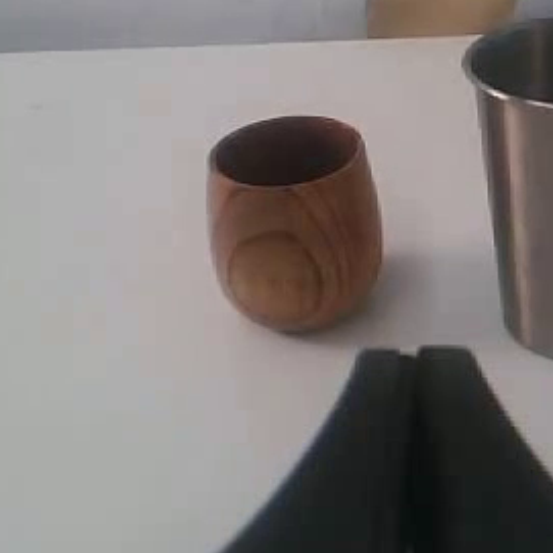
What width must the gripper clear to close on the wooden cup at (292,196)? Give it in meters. 0.068 m
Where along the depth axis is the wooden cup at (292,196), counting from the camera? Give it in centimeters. 37.8 cm
